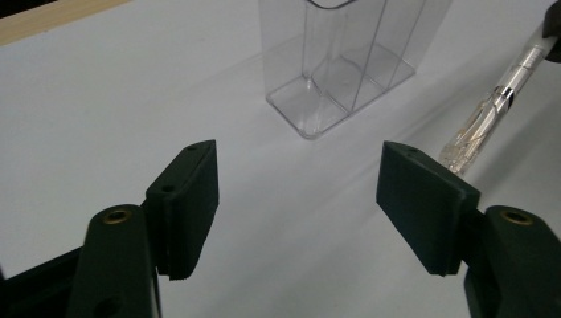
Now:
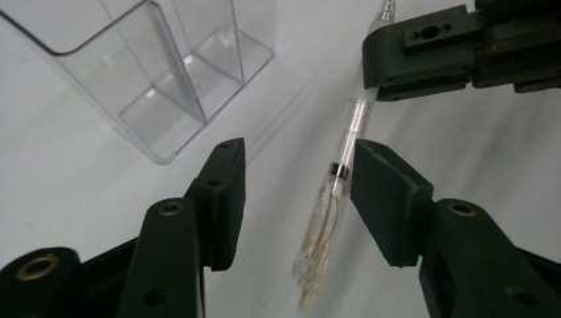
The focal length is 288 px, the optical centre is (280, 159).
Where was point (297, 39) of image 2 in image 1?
[435, 63]
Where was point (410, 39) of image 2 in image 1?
out of view
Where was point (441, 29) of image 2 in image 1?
moved
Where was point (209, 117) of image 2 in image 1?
[353, 110]
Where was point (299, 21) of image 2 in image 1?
[438, 50]
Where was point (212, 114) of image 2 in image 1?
[355, 109]
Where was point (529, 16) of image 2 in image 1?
moved
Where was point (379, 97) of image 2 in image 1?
moved
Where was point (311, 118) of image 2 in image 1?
[448, 131]
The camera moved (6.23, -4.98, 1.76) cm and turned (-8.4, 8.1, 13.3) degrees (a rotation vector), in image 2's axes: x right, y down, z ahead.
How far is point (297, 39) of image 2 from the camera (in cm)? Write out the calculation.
Match in image 1: (435, 63)
Lens distortion: small
Corrected for the turn = (435, 63) rotated by (8.4, -8.1, -13.3) degrees = (364, -9)
Disparity in x = 364 - 297 = 67 px
Pixels from centre = 364 - 280 = 84 px
Depth = (focal length * move right - pixels from centre * move ahead) / disparity = (288 * 6.23 - 84 * 1.76) / 67 = (1794.24 - 147.84) / 67 = 1646.4 / 67 = 24.6 cm
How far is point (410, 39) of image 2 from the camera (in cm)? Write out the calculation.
Match in image 1: out of view, so can't triangulate
Estimated depth ~ 11.0 cm
